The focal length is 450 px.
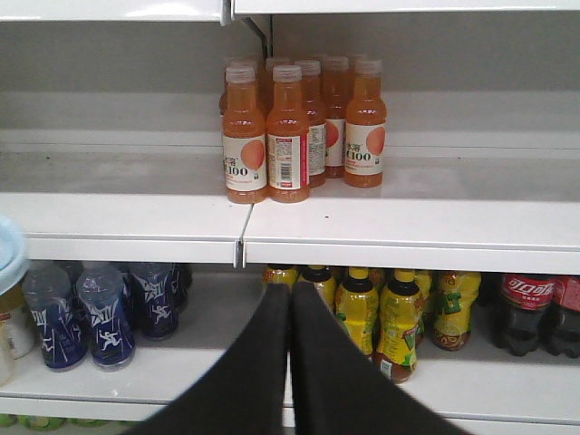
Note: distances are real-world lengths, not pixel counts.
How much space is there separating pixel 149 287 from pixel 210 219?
24.2 centimetres

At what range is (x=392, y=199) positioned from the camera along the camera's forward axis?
2.243ft

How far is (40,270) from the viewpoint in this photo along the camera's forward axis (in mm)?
706

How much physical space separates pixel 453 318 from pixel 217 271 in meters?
0.508

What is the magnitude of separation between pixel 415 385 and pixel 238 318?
349mm

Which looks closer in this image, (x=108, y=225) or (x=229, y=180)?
(x=108, y=225)

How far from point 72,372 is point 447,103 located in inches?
31.79

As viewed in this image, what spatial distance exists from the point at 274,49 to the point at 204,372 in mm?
582

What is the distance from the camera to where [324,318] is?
9.6 cm

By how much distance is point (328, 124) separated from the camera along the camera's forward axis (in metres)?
0.721

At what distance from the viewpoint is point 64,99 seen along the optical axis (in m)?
0.868

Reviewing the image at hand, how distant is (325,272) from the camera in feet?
2.337

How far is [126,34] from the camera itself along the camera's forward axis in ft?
2.664

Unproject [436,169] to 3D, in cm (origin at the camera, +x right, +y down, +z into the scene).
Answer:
(26.0, -5.9, 79.3)

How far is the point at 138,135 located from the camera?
88.4 centimetres

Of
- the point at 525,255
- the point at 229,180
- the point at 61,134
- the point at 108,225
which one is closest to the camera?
the point at 525,255

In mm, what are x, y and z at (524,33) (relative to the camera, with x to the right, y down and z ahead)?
(398, -288, 762)

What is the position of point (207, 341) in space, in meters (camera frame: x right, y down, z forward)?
(-0.149, 0.255, 0.831)

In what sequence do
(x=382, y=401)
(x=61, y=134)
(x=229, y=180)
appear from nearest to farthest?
1. (x=382, y=401)
2. (x=229, y=180)
3. (x=61, y=134)

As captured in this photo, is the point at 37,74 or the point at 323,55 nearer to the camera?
the point at 323,55

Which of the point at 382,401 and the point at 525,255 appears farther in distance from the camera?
the point at 525,255

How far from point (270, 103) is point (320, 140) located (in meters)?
0.097

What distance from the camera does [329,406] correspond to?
0.212 ft
